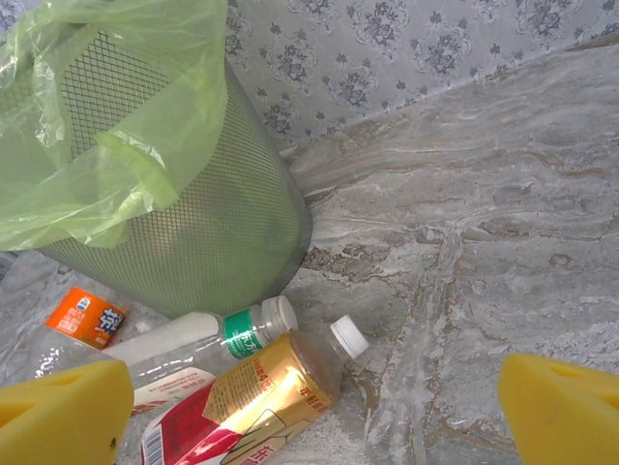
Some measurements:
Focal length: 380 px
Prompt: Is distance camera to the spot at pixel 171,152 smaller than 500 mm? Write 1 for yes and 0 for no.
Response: 1

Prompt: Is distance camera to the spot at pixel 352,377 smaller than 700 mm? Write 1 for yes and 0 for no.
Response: 1

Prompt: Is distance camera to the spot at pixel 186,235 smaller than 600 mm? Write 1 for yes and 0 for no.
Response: 1

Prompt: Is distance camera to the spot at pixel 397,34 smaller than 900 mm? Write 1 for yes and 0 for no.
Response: 1

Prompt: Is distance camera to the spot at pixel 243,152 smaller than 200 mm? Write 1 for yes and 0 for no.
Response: 0

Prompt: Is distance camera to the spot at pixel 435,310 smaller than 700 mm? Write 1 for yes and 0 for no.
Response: 1

